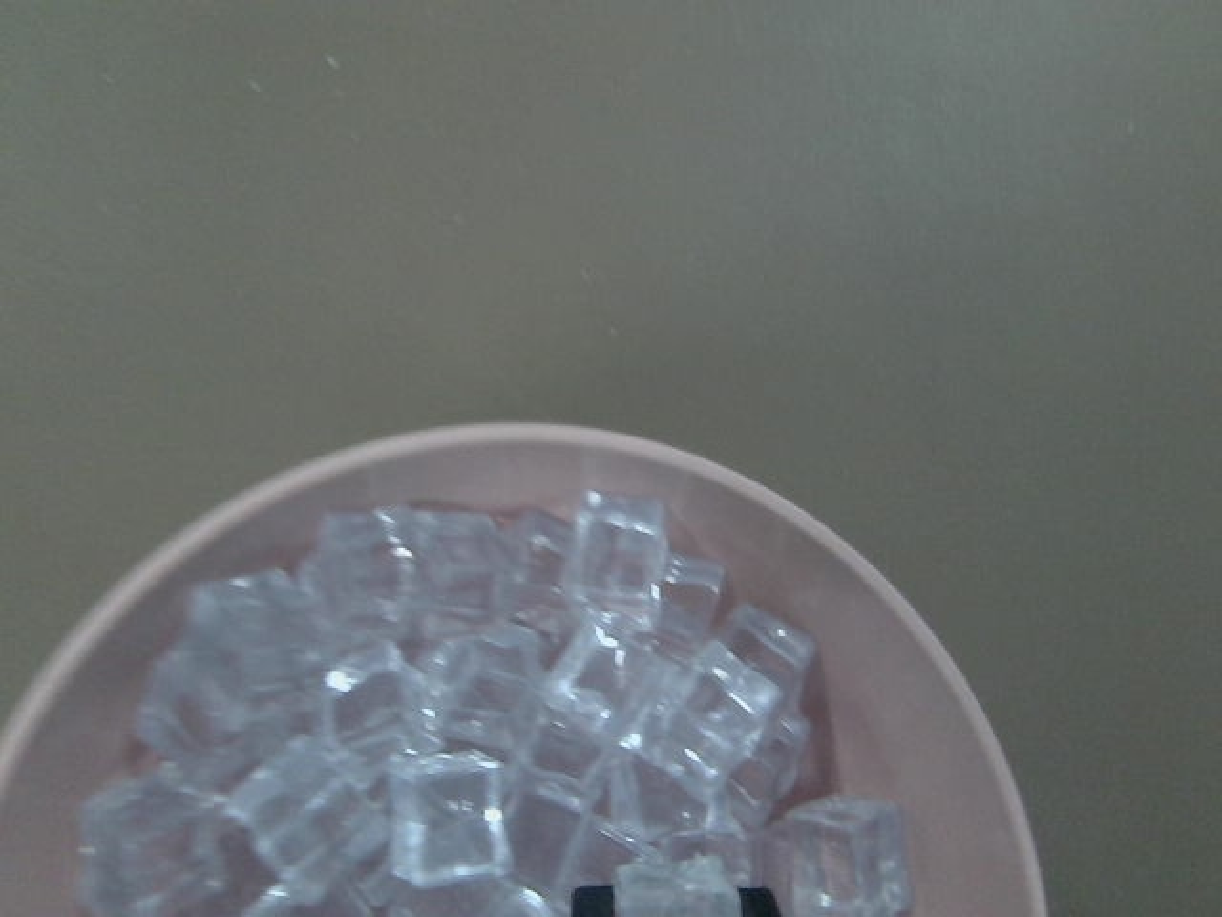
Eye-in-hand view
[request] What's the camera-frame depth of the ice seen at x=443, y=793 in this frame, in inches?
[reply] I'd estimate 7.7 inches.
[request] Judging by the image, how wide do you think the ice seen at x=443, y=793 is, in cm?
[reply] Looks like 2.3 centimetres.
